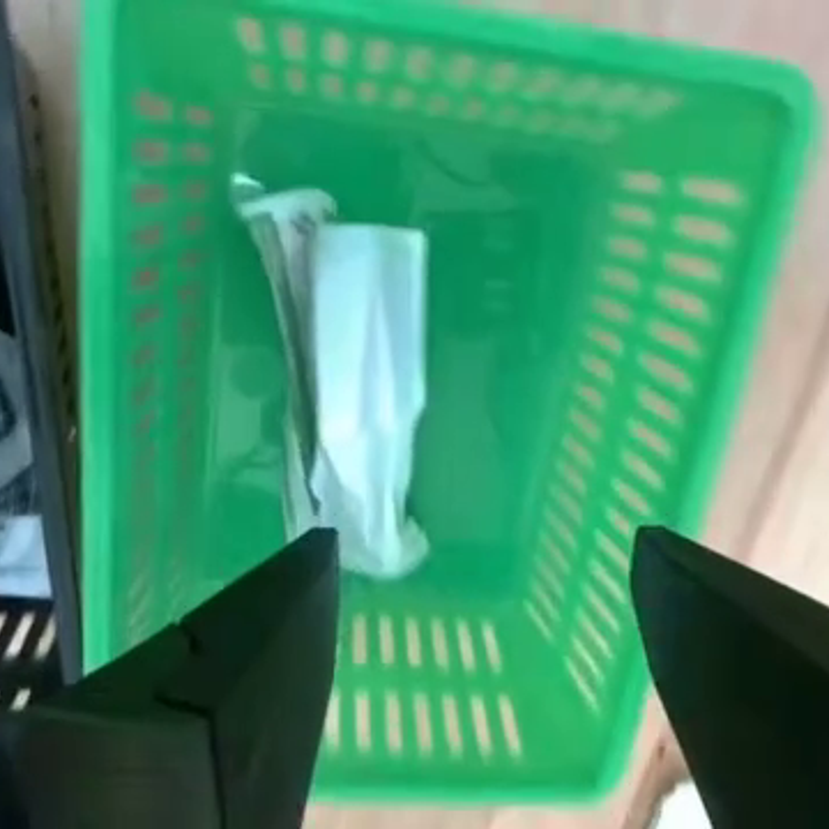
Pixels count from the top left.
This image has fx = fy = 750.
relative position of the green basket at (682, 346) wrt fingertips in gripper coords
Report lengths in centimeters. 4.1 cm to the right, 2.1 cm up and 4.2 cm forward
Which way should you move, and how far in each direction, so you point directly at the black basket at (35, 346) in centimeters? 7.0 cm to the left and 2.7 cm up
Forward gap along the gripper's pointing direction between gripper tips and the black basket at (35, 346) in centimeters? 1.8 cm
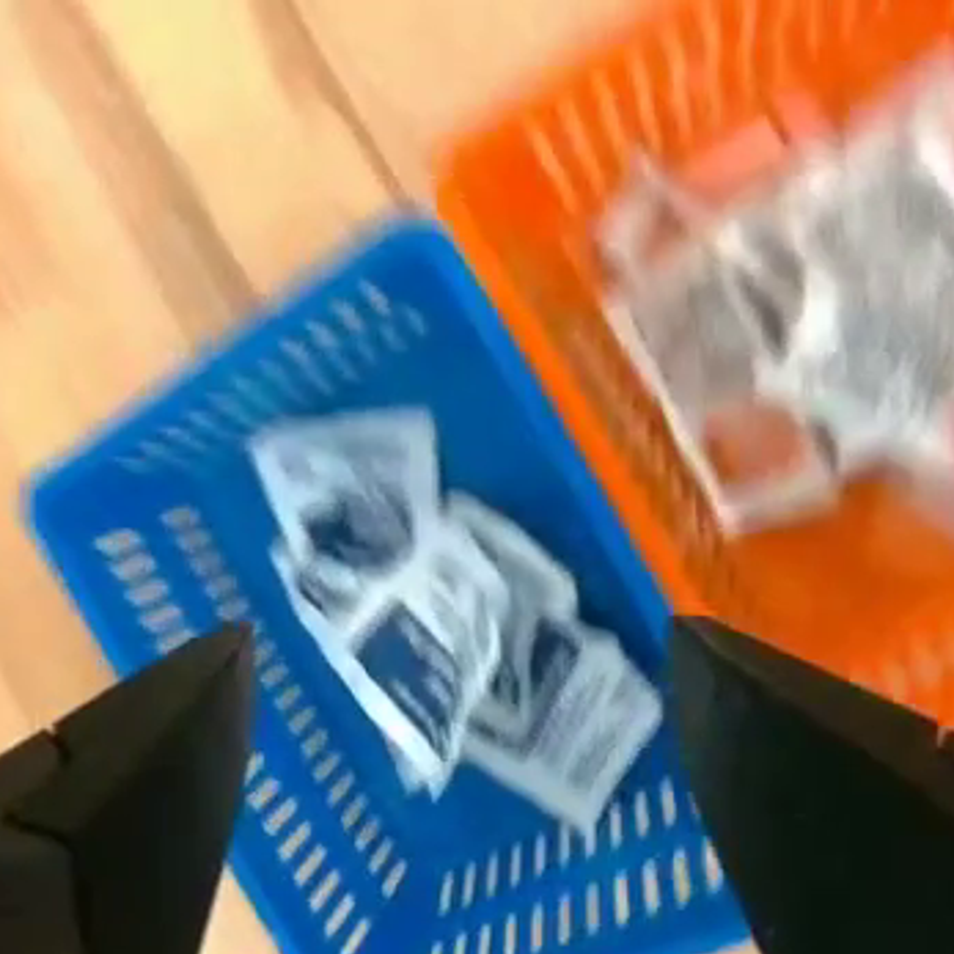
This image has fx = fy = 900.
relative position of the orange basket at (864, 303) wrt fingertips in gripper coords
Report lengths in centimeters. 8.6 cm to the right, 3.1 cm up and 8.1 cm forward
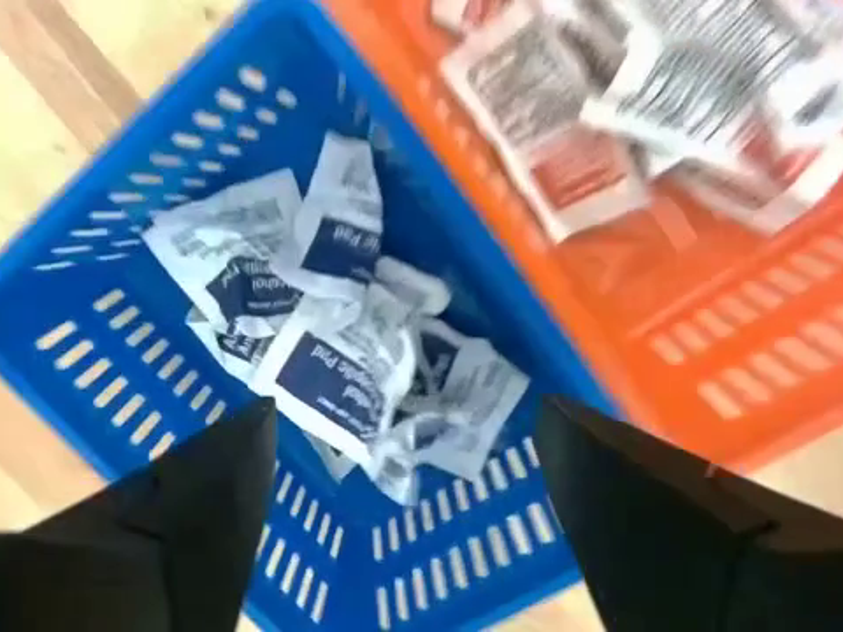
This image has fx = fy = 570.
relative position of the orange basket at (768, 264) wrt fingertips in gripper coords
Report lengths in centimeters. 11.1 cm to the right, 1.3 cm up and 6.3 cm forward
